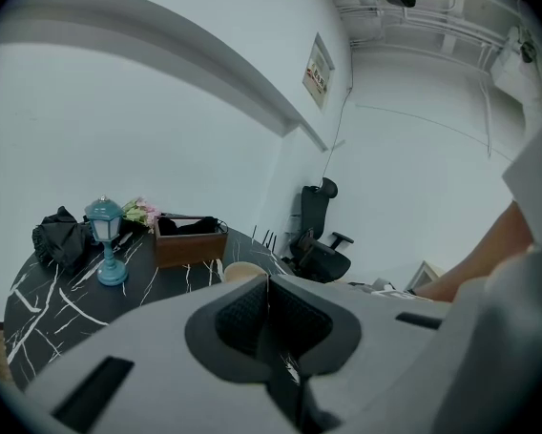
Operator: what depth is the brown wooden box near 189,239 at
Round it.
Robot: Approximately 13 in
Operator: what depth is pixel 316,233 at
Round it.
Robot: Approximately 57 in
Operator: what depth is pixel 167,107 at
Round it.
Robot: Approximately 16 in
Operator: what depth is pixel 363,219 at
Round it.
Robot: Approximately 53 in
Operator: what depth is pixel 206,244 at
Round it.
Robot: Approximately 15 in
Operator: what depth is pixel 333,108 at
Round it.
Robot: Approximately 45 in
